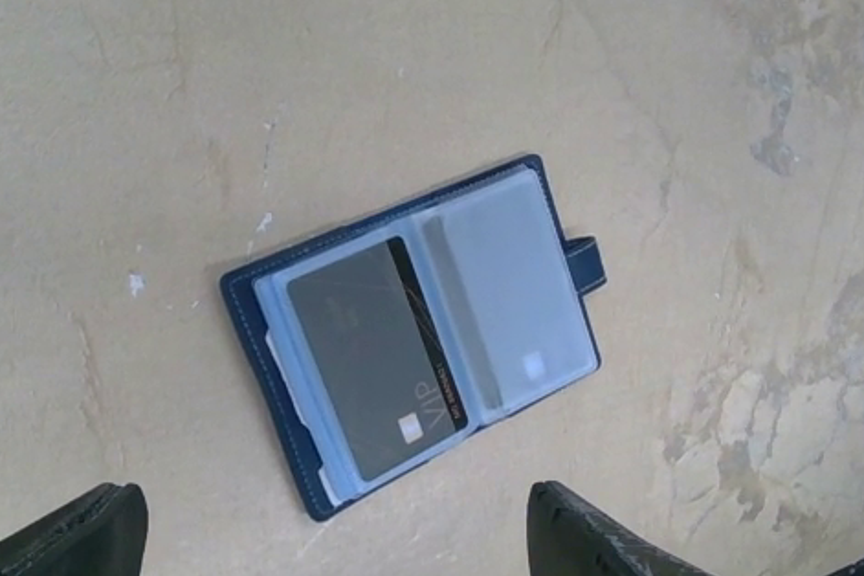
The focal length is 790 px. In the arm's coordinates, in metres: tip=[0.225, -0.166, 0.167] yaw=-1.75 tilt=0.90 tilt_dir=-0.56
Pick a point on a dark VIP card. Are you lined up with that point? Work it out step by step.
Dark VIP card: pixel (360, 305)
Going straight down, the gripper lands at: (173, 428)
Offset right in the picture ~ 0.070 m
Offset up in the picture ~ 0.046 m
Picture right, in the arm's axes = (cos(yaw), sin(yaw)) = (cos(-1.75), sin(-1.75)) = (-0.178, -0.984)
Picture up, in the arm's axes = (-sin(yaw), cos(yaw)) = (0.984, -0.178)
Move = offset right * picture right + offset up * picture up = 0.070 * (-0.178, -0.984) + 0.046 * (0.984, -0.178) = (0.033, -0.077) m
Goal = tip + move = (0.225, -0.166) + (0.033, -0.077) = (0.258, -0.243) m
Length of the move = sqrt(0.033**2 + (-0.077)**2) = 0.084 m
Lined up (within 0.02 m)? 0.084 >= 0.02, so no
